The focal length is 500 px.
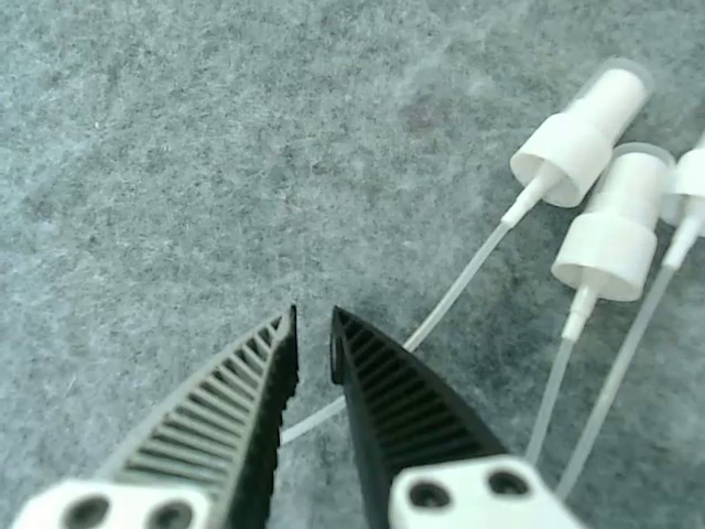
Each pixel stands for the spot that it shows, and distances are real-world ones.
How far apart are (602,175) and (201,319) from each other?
0.396ft

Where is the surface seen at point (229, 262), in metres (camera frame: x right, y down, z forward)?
(-0.037, -0.002, 0.150)

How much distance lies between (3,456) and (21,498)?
0.043 feet

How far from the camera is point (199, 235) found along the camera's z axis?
152 mm

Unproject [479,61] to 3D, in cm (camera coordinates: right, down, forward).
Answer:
(4.0, -6.5, 15.7)

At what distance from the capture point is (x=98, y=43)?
0.547 feet

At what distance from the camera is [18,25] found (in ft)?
0.559

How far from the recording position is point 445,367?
0.141 m

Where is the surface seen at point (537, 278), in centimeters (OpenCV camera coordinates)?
(5.3, 0.3, 14.3)

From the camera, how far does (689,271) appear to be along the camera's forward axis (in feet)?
0.462

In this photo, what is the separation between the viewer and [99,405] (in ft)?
0.475

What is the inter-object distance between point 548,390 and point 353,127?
0.316 feet

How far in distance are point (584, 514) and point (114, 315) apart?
143mm

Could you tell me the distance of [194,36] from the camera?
0.165 metres

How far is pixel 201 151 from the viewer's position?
15.7cm

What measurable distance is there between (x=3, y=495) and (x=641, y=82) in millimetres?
222

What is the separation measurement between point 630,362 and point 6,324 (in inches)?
7.18

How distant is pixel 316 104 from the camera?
158 millimetres
